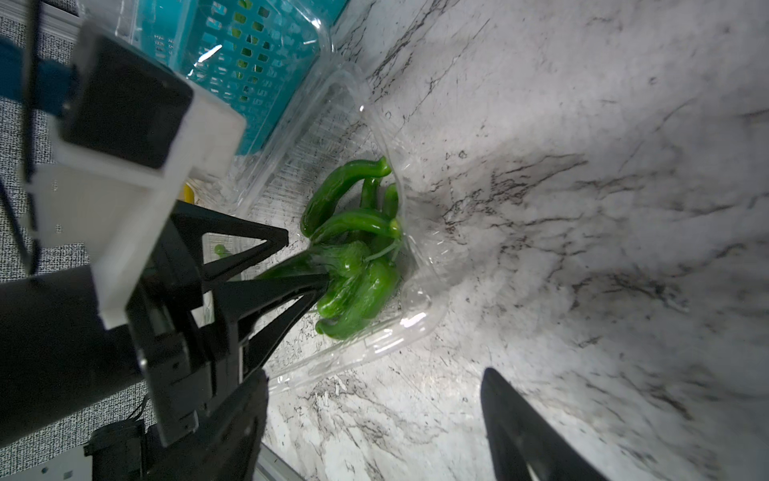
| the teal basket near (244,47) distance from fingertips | 9.4 inches |
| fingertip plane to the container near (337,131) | 7.0 inches |
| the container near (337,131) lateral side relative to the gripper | left |
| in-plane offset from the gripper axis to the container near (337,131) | left by 1.3 inches / up by 2.3 inches |
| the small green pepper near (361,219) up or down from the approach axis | up |
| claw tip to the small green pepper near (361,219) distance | 3.5 inches |
